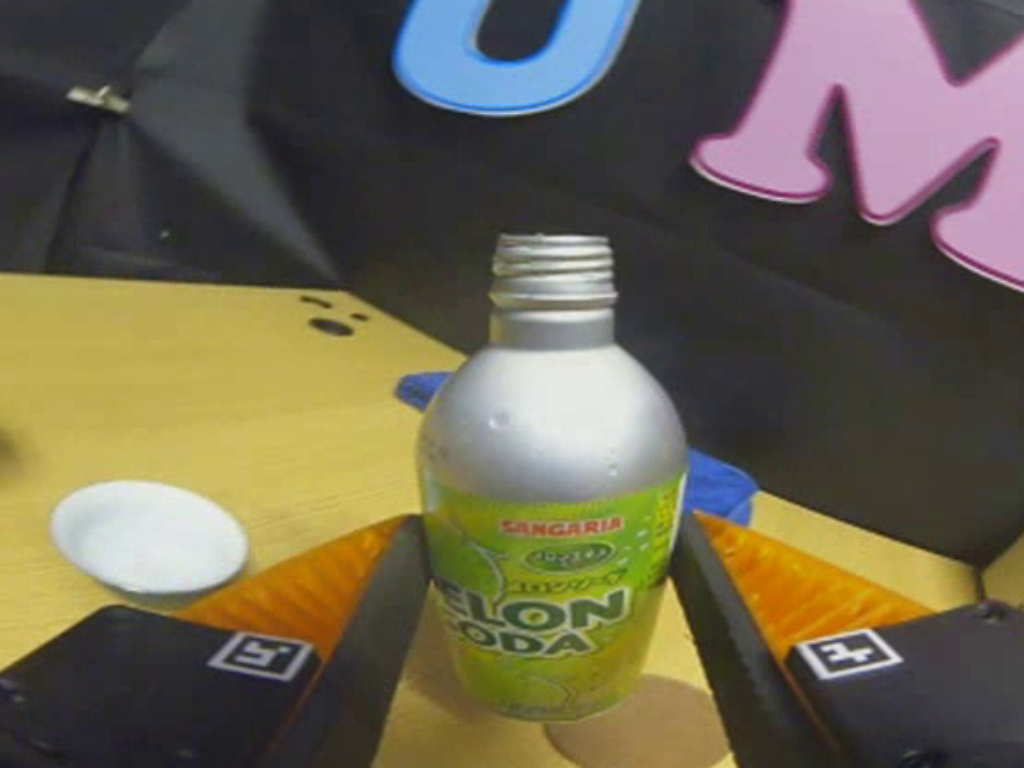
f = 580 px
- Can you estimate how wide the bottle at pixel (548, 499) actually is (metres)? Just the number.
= 0.055
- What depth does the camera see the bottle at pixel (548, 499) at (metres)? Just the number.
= 0.104
